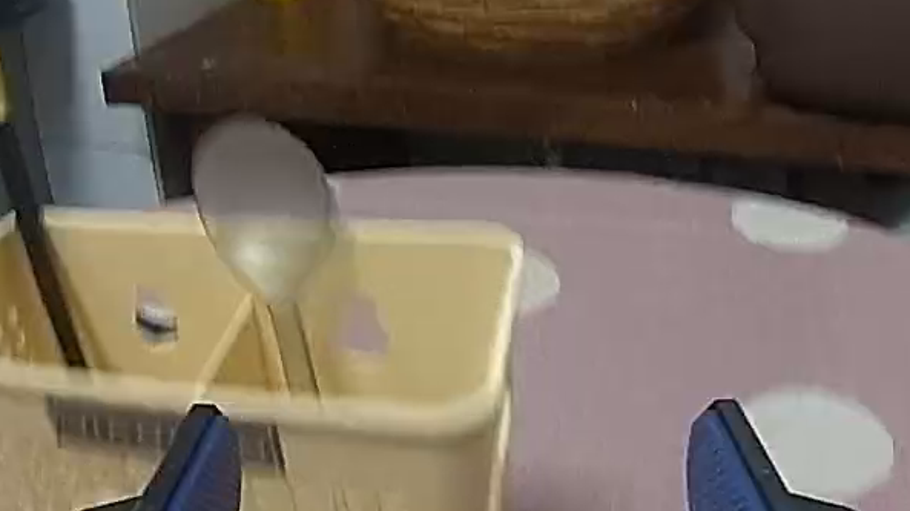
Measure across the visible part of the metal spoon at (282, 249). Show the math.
Real span ≈ 2.8 cm
Endpoints: (235, 274), (335, 223)
Apparent span = √((335 − 235)² + (274 − 223)²) = 112 px
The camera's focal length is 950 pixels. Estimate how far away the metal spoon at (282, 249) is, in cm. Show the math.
Distance = focal length × real span ÷ apparent span = 950 × 2.8 ÷ 112 = 23.8 cm
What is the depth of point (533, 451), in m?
0.378
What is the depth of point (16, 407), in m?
0.181
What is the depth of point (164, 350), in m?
0.250
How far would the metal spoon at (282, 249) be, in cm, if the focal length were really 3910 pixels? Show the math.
Distance = focal length × real span ÷ apparent span = 3910 × 2.8 ÷ 112 = 97.8 cm
